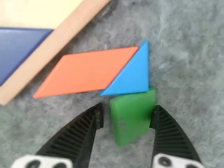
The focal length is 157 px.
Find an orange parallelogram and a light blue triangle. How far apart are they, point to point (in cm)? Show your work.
Orange parallelogram: pixel (85, 76), depth ~ 10.3 cm
Light blue triangle: pixel (132, 75), depth ~ 10.7 cm
Difference across the image ~ 3.1 cm
Depth difference = 10.7 - 10.3 = 0.4 cm
Total distance = sqrt(difference across the image**2 + depth difference**2) = sqrt(3.1**2 + 0.4**2) = 3.1 cm
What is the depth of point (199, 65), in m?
0.119
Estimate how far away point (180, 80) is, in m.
0.121
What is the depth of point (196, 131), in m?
0.141
